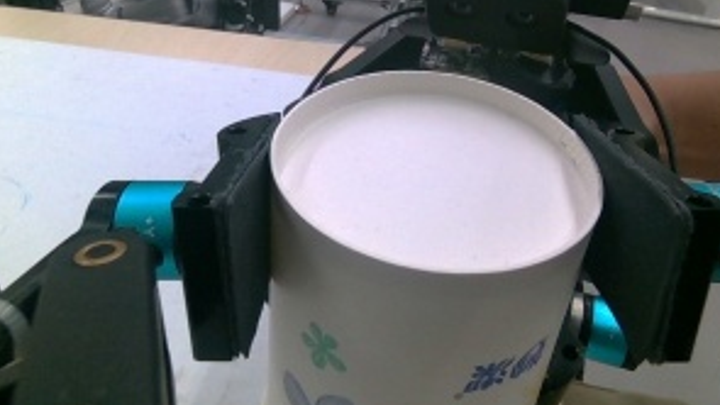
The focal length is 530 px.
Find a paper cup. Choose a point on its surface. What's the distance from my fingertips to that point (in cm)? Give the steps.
Where the fingertips would meet: at (421, 183), depth ≈ 11.4 cm
Paper cup: at (438, 198), depth ≈ 7.8 cm
Forward = object depth − fingertip depth = 7.8 − 11.4 = -3.6 cm
Right of the fingertips ≈ 0.0 cm
Down from the fingertips ≈ 0.0 cm
Straight-line distance = √(forward² + right² + down²) = √((-3.6)² + 0.0² + 0.0²) = 3.6 cm
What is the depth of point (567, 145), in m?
0.090
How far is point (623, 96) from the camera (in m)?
0.163
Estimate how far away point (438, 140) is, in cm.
8.9
